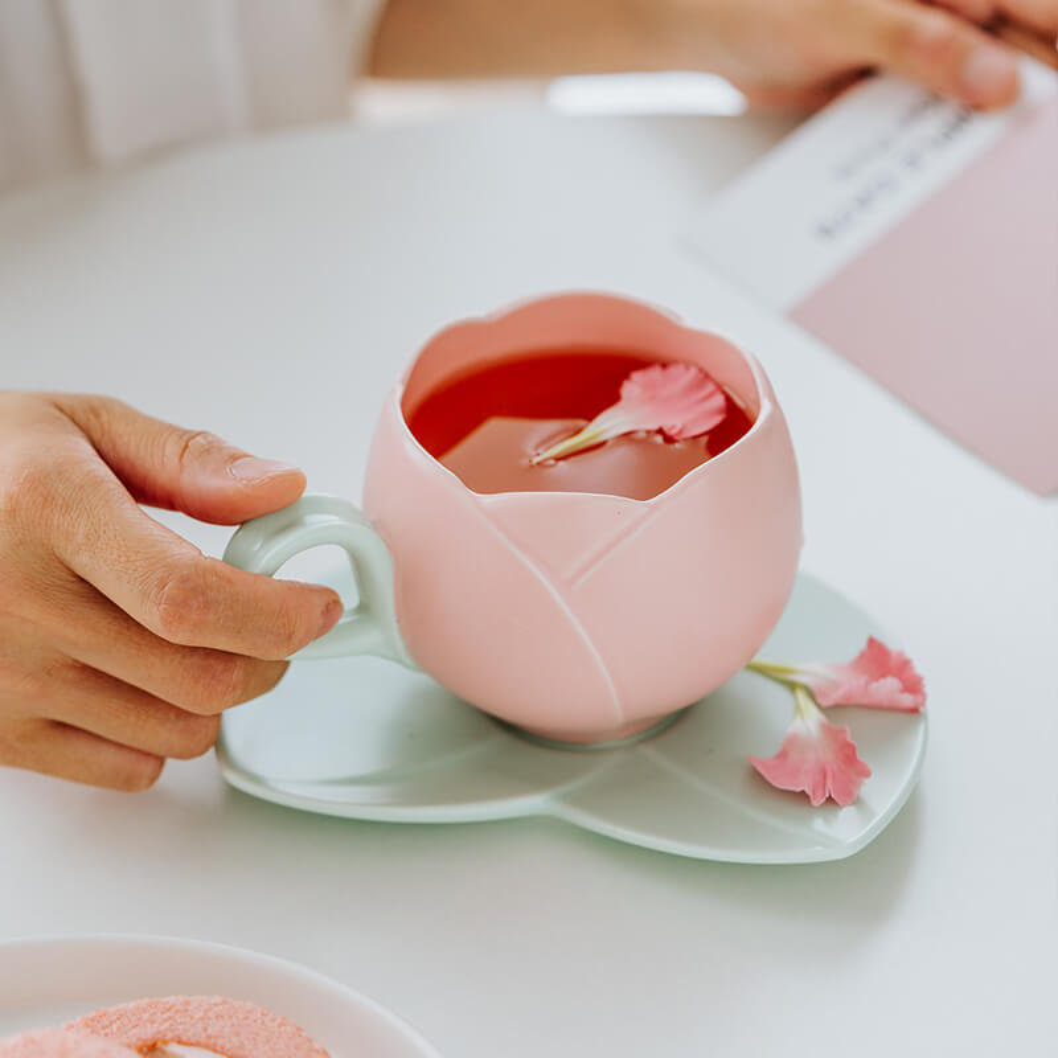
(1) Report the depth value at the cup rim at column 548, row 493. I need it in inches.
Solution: 16.5 inches
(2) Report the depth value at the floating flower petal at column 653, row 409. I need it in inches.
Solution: 18.0 inches
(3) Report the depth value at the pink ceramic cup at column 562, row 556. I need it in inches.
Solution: 16.6 inches
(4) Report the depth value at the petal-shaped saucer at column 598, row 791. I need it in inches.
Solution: 17.9 inches
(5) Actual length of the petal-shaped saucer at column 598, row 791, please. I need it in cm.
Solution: 15.4 centimeters
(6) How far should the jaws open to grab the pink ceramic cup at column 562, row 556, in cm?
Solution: 9.1 centimeters
